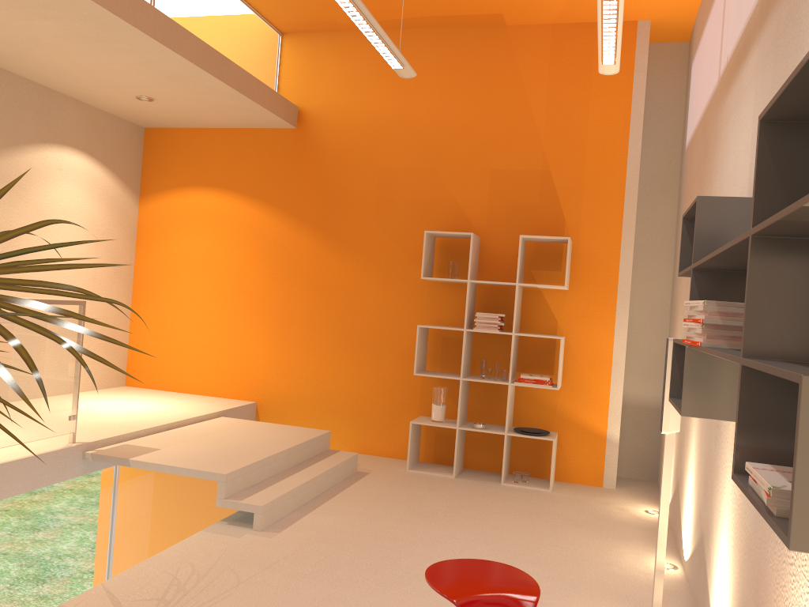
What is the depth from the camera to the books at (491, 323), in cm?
579.2
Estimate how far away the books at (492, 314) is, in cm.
579.2
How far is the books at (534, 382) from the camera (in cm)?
563.6
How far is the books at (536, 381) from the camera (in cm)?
563.5
